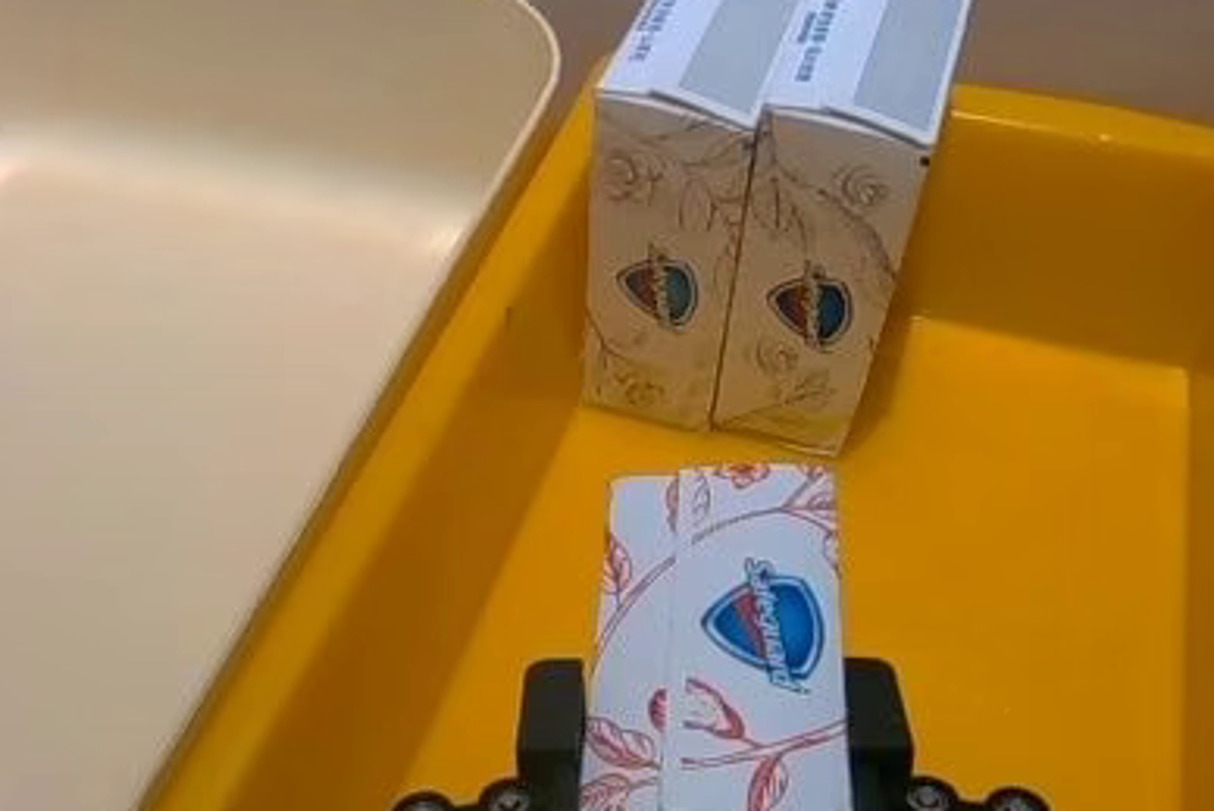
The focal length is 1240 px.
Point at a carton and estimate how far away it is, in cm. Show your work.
Location: (874, 42)
Opposite edges: (752, 184), (909, 227)
Apparent size = √((909 − 752)² + (227 − 184)²) = 163 px
True size ≈ 3.4 cm
Depth = focal length × true size / apparent size = 1240 × 3.4 / 163 = 25.9 cm
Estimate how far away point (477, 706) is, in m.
0.273
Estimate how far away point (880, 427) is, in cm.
32.5
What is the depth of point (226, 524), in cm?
31.1
